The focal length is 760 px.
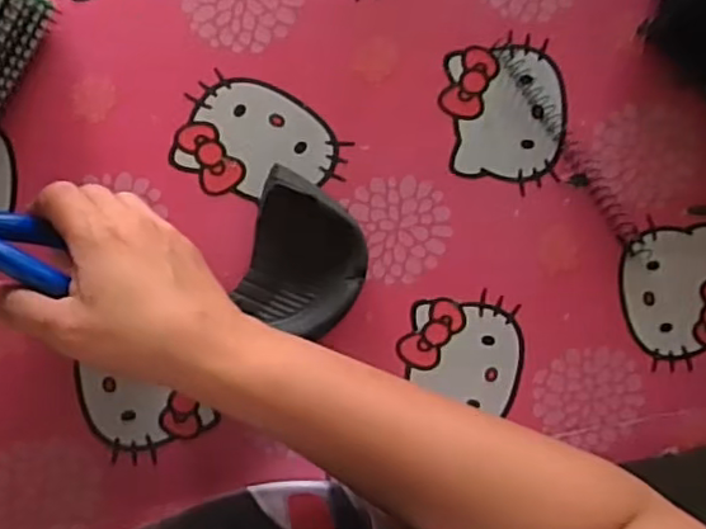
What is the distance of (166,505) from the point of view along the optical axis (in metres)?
0.430

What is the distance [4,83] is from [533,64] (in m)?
0.296

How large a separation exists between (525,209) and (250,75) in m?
0.178

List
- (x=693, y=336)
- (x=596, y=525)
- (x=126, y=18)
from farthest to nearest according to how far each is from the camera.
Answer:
(x=693, y=336) → (x=126, y=18) → (x=596, y=525)

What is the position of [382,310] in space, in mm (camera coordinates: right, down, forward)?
(17, 26, 444)

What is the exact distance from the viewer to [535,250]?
0.456 metres

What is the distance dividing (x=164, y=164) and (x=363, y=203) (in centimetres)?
11.6

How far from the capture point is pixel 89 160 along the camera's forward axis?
42.4 centimetres

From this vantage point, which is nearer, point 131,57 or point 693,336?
point 131,57

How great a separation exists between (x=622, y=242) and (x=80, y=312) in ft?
1.018

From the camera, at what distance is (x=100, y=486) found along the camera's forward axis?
0.425 metres

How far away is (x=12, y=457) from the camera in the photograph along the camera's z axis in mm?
420

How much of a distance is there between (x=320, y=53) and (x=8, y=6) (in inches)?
6.55

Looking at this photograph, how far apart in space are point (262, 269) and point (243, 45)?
0.425ft

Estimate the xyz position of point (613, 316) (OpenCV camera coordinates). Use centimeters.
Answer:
(15.6, 3.1, 46.3)

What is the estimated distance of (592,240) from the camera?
0.456m

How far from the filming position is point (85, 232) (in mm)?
344

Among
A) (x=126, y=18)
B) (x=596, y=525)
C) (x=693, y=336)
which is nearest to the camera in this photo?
(x=596, y=525)

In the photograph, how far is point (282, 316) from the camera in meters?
0.422

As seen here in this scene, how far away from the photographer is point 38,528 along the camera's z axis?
1.383ft

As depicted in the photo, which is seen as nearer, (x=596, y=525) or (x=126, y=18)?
(x=596, y=525)

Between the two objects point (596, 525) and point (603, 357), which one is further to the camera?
point (603, 357)

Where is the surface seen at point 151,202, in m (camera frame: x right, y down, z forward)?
(-0.113, -0.035, 0.427)
